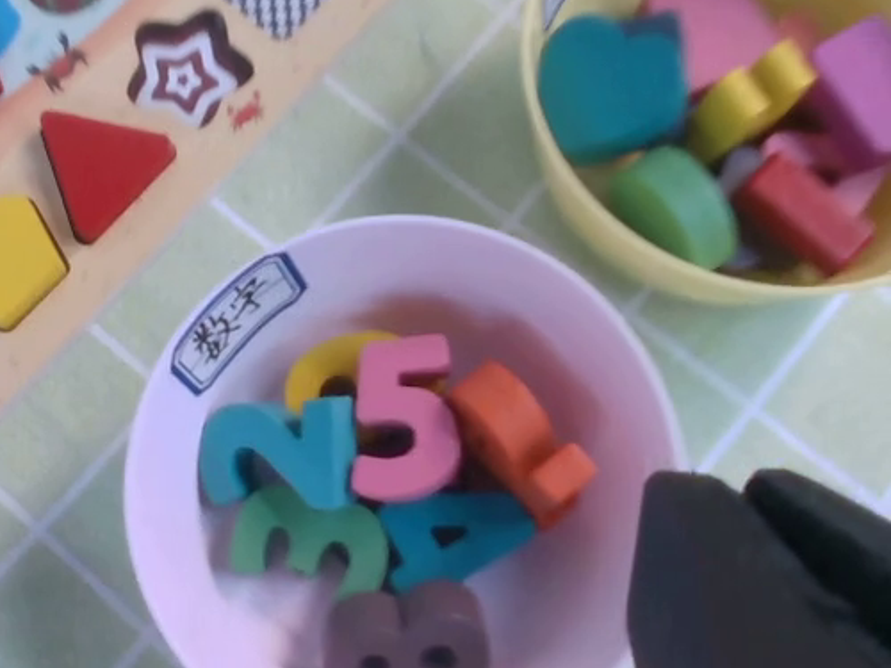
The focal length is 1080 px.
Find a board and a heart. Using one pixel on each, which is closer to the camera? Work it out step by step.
Board: pixel (164, 20), depth ≈ 31.7 cm
Heart: pixel (612, 84), depth ≈ 26.7 cm
Comparison: 26.7 < 31.7
Closer to the camera: heart
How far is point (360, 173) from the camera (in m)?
0.303
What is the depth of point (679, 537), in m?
0.100
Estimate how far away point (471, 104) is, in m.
0.307
